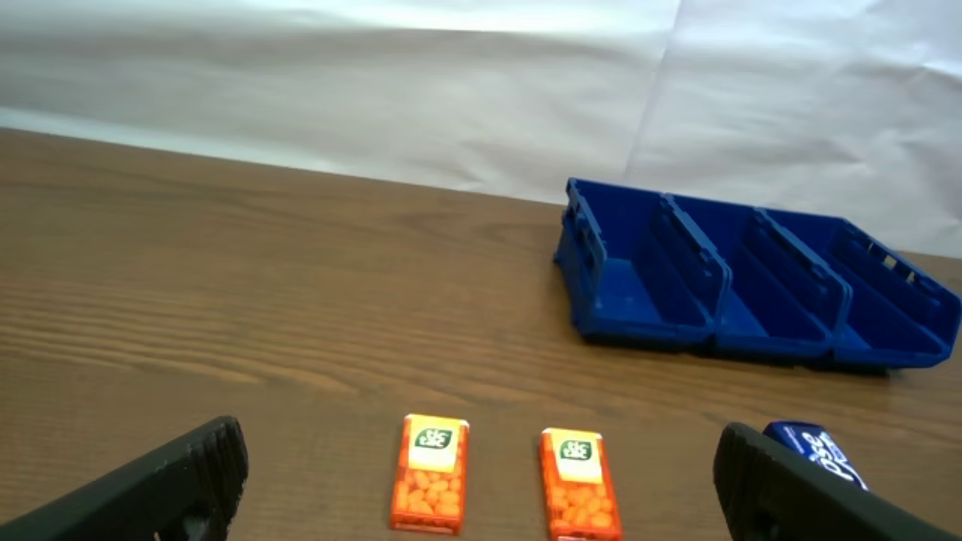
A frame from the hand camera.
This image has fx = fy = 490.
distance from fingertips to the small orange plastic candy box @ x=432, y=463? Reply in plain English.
The distance from the fingertips to the small orange plastic candy box @ x=432, y=463 is 7in.
